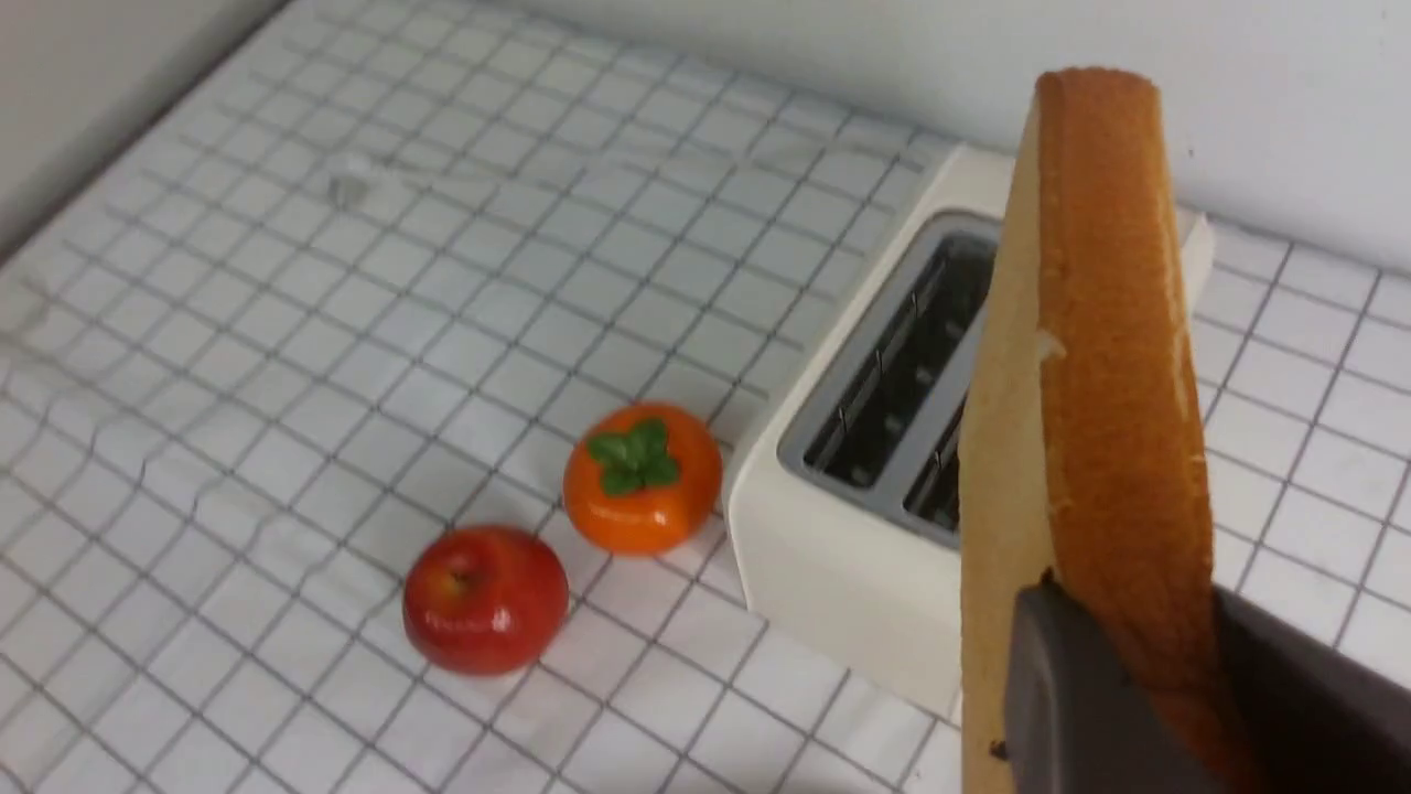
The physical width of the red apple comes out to 3.0in.
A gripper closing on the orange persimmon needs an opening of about 3.2in.
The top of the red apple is 2.9in above the tabletop.
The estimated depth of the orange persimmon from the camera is 19.4in.
